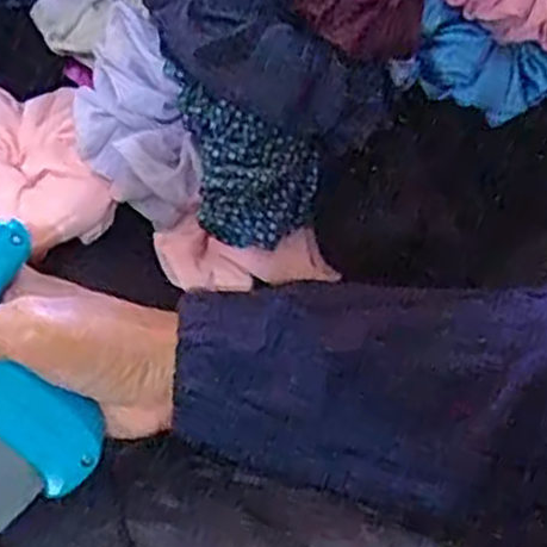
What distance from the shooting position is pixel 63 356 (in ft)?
1.070

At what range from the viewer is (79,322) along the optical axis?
1.078ft

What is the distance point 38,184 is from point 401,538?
0.836 feet

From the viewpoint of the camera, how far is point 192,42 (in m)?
0.383

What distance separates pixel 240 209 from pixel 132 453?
0.388ft

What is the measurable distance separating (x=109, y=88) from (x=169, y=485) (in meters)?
0.194

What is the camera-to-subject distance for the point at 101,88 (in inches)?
16.84

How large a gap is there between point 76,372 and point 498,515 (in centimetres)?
17.9

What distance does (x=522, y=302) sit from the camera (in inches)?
13.97

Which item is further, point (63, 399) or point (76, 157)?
point (76, 157)

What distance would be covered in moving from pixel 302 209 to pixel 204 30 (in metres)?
0.093

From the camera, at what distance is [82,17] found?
19.17 inches

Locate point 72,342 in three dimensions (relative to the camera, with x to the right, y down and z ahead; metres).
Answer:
(-0.075, 0.026, 0.326)

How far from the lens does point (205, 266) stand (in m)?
0.414

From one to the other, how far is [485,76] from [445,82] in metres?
0.020

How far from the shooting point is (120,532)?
1.189 feet

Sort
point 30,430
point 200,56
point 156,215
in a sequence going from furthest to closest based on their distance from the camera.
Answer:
point 156,215, point 200,56, point 30,430

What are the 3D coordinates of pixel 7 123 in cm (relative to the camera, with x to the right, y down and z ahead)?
(-14.4, -8.2, 47.7)

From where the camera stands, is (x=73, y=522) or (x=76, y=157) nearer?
(x=73, y=522)

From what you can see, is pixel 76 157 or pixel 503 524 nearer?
pixel 503 524

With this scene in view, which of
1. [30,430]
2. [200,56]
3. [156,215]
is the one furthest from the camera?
[156,215]

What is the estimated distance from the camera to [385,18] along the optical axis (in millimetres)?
367

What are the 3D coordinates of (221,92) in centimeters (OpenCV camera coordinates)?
(-2.4, -8.3, 39.4)
